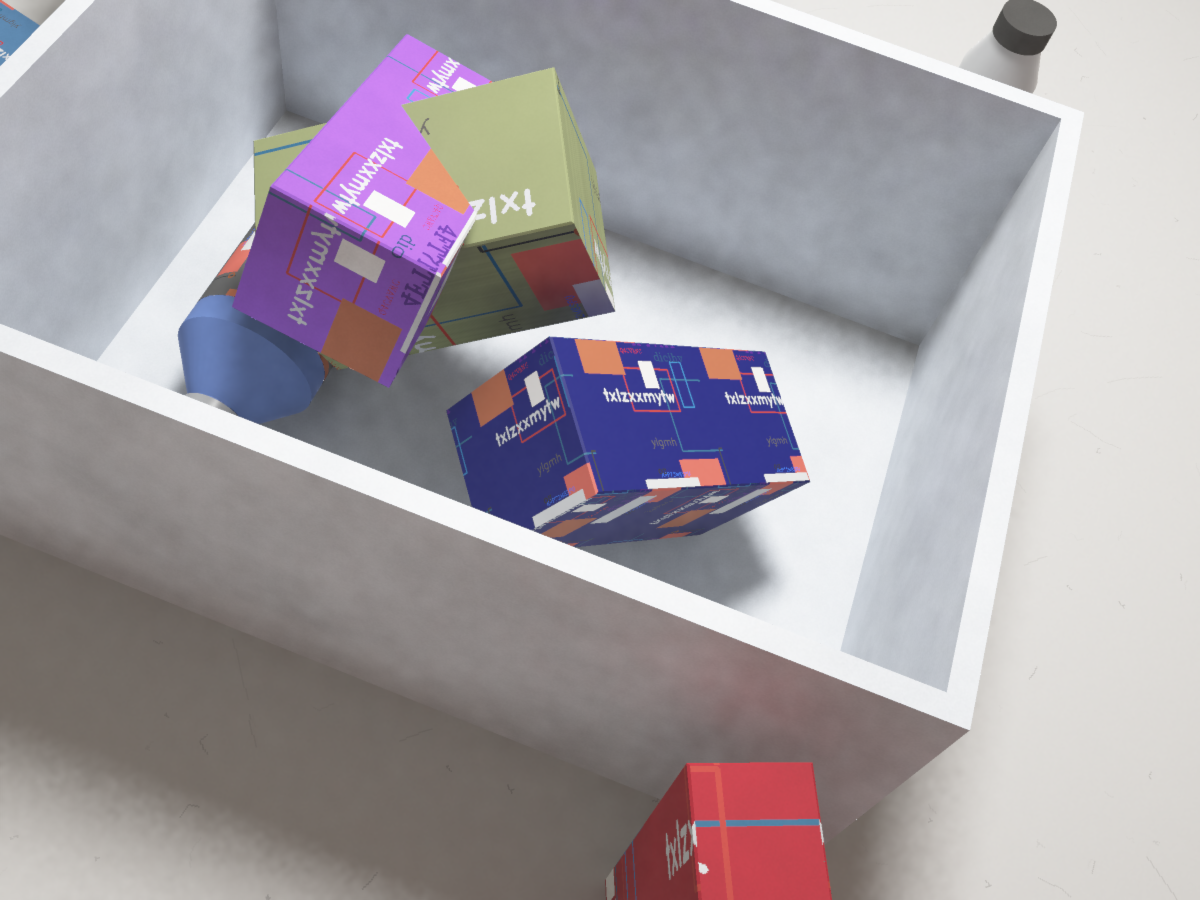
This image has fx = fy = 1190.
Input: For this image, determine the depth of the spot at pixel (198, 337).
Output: 527 millimetres
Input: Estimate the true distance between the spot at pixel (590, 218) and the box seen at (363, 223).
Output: 107 millimetres
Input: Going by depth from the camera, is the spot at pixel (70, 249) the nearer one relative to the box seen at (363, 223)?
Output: Nope
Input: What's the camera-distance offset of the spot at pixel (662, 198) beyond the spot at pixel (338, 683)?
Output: 121 millimetres
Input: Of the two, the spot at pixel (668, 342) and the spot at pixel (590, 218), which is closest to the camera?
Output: The spot at pixel (590, 218)
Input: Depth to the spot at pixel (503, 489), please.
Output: 475 millimetres
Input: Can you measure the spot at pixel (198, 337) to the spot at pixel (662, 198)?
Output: 252 millimetres
